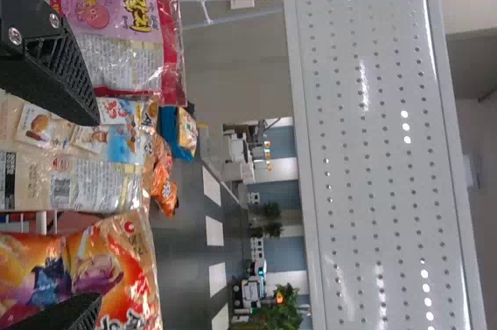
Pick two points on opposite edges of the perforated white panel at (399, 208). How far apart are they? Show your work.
Actual size ≈ 19.1 cm
Opposite edges: (303, 217), (468, 202)
Size in the image = √((468 - 303)² + (217 - 202)²) = 166 px
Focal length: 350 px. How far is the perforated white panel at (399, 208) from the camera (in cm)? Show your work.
Depth = focal length × actual size / size in the image = 350 × 19.1 / 166 = 40.3 cm
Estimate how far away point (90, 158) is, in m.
0.382
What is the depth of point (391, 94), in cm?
41.2
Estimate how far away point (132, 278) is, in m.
0.379
